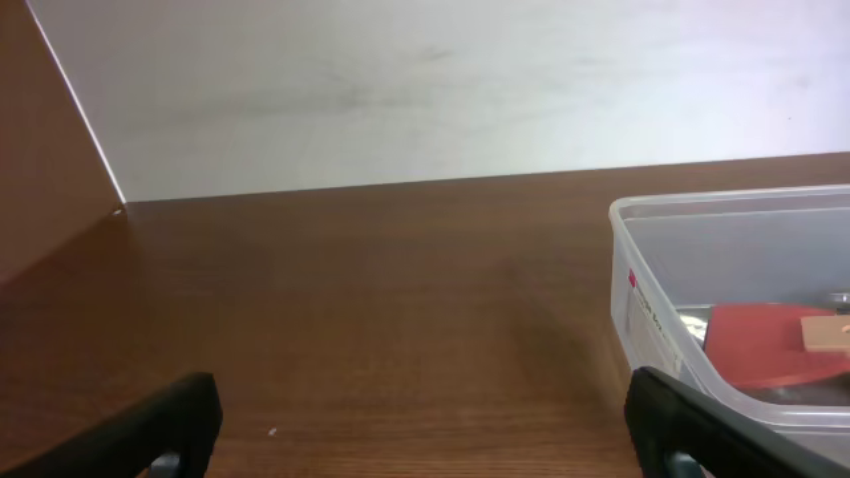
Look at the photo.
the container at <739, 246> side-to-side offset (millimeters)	230 to the right
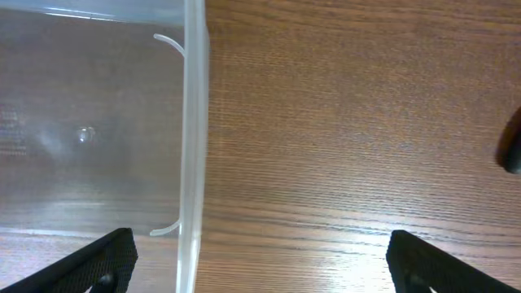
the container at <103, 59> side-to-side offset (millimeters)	108 to the left
